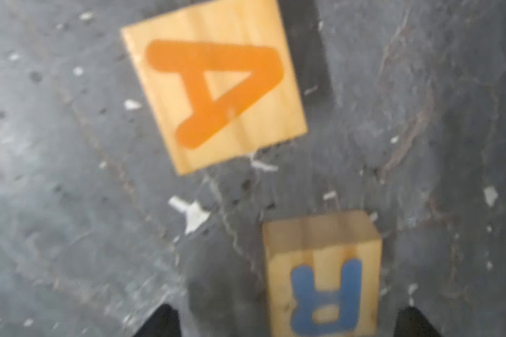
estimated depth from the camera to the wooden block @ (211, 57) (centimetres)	7
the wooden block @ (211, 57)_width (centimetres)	3
